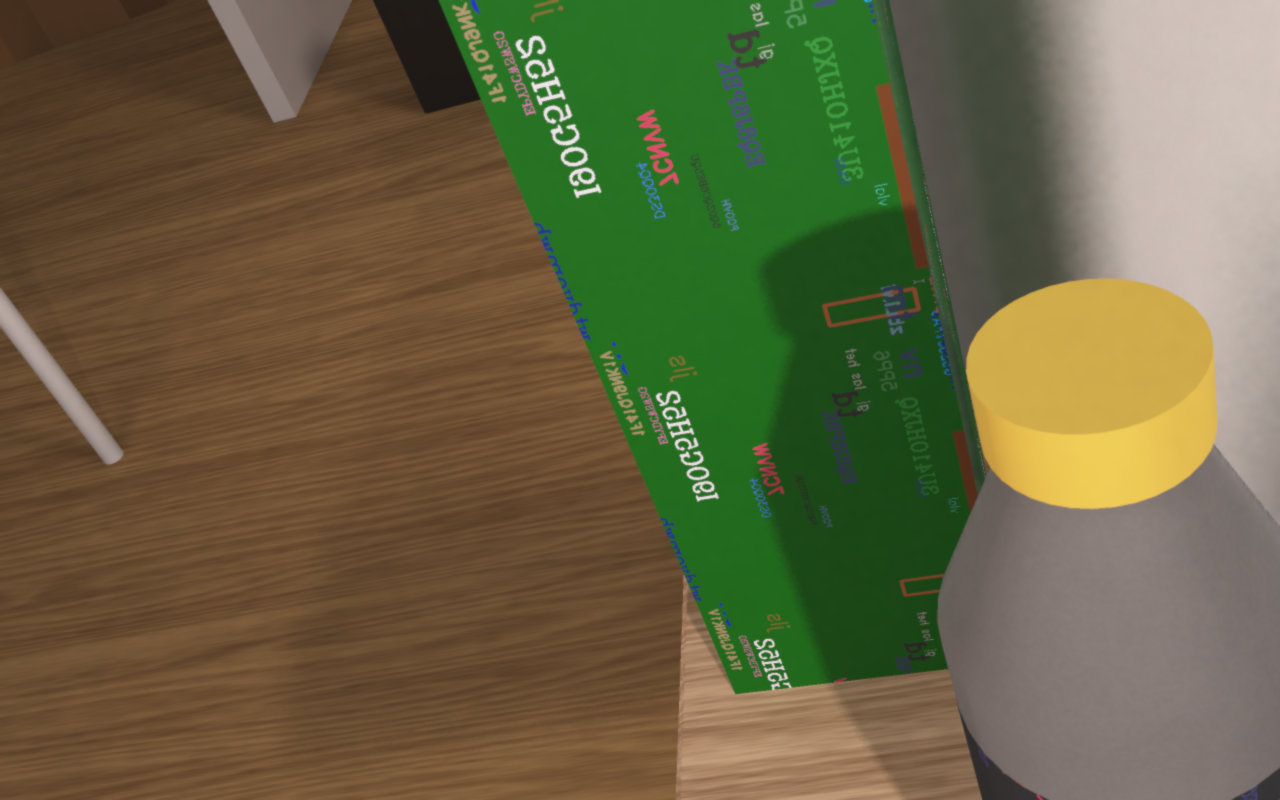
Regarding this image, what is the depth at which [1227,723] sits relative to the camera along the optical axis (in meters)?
0.183

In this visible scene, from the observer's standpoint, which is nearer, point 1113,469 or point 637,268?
point 1113,469

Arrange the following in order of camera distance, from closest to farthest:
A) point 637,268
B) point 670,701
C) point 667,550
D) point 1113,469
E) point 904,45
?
point 1113,469 < point 637,268 < point 904,45 < point 670,701 < point 667,550

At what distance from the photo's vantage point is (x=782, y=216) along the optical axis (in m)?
0.256

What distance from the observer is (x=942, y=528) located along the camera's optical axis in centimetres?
30.7

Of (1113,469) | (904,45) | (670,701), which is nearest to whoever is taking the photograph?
(1113,469)

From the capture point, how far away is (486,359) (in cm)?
175.1

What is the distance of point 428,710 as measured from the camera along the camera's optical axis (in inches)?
52.57

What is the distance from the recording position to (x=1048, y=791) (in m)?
0.200

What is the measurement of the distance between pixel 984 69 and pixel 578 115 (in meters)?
0.100

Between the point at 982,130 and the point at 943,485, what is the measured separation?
0.081 meters

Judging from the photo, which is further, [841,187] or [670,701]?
[670,701]

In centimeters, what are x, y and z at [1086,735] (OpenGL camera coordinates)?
(6.1, -4.6, -18.7)

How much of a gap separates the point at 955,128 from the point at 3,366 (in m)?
2.106

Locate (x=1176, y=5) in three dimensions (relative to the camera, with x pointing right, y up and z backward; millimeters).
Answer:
(87, 64, -222)

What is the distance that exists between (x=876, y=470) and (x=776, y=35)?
0.105 metres

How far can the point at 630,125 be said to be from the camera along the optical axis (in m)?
0.246

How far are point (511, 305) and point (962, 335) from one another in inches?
57.92

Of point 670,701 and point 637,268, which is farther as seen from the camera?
point 670,701

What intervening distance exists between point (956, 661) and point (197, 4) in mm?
3310

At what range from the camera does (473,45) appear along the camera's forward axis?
0.781 ft

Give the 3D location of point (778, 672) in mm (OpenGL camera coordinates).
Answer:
(35, -69, -347)

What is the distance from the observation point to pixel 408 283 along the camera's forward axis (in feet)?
6.402
